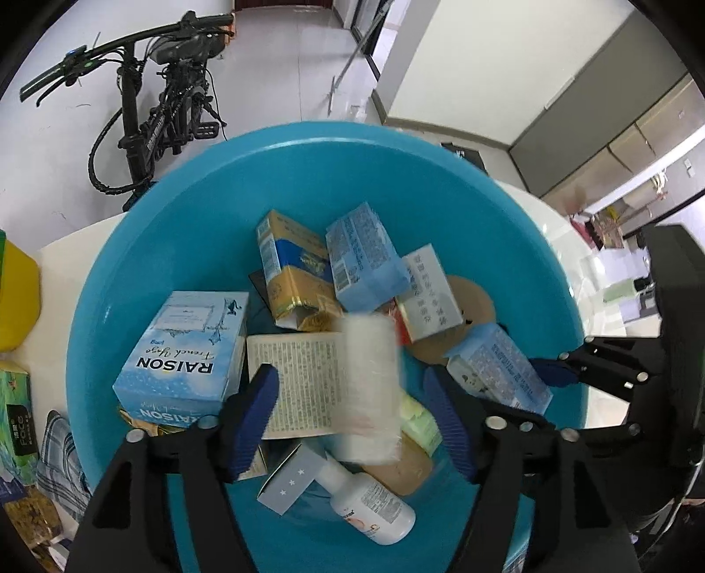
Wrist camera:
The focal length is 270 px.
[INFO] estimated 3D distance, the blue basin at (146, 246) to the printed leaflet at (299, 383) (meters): 0.118
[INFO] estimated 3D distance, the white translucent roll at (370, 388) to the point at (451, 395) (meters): 0.063
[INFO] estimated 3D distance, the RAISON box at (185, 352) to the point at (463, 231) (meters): 0.199
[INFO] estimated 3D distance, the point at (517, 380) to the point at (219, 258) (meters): 0.217
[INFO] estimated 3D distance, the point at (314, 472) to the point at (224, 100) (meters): 1.770
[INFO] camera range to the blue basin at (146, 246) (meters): 0.117
